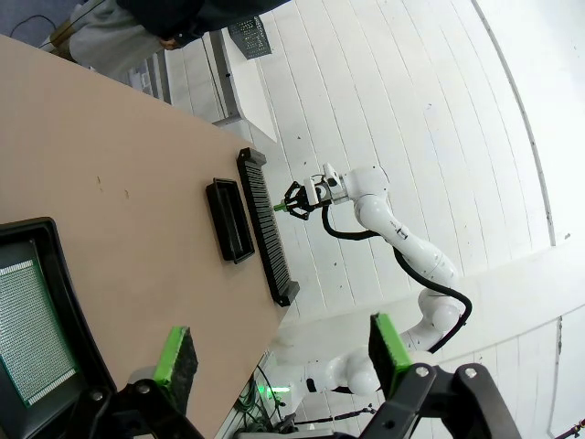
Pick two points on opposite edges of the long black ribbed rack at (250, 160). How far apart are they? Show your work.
True span ≈ 47.4 cm
Opposite edges: (247, 148), (288, 304)
Span in the image = √((288 - 247)² + (304 - 148)²) = 161 px
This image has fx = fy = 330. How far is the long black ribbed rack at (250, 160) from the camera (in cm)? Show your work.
Depth = focal length · true span / span in the image = 330 · 47.4 / 161 = 97.2 cm
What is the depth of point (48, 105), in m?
0.292
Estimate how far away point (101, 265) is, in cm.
34.3
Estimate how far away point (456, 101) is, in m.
1.917
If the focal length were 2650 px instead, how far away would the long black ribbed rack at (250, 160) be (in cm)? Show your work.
Depth = focal length · true span / span in the image = 2650 · 47.4 / 161 = 780.2 cm
